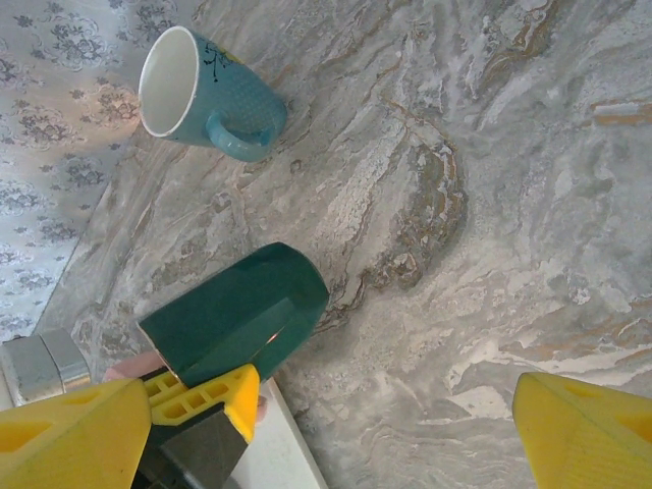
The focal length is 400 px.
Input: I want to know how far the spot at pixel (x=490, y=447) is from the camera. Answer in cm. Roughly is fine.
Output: 24cm
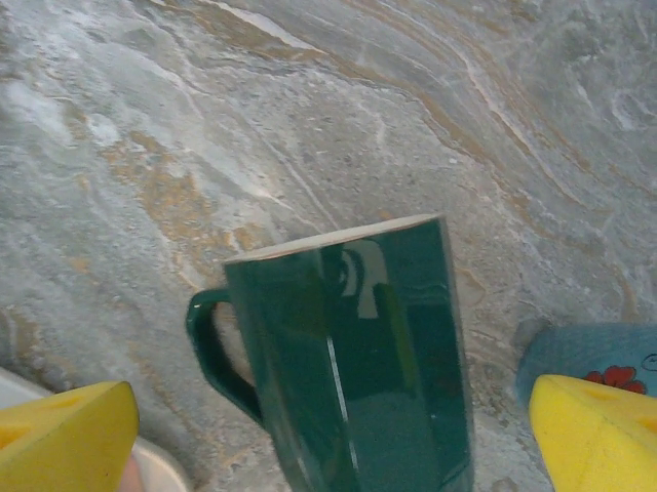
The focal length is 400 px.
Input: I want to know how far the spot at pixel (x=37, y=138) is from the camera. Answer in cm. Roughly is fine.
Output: 19cm
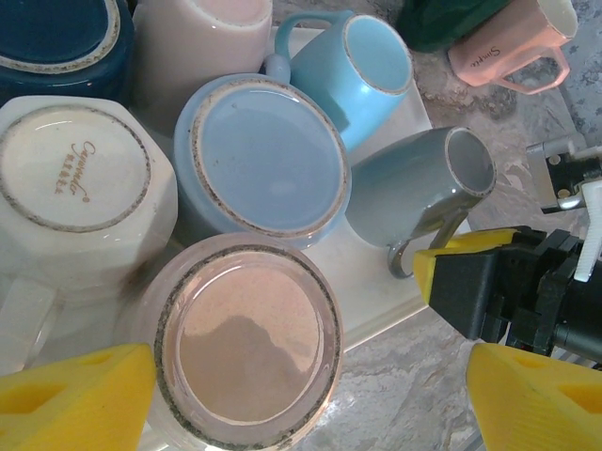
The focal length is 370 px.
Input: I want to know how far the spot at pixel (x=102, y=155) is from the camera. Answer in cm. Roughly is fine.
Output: 13cm
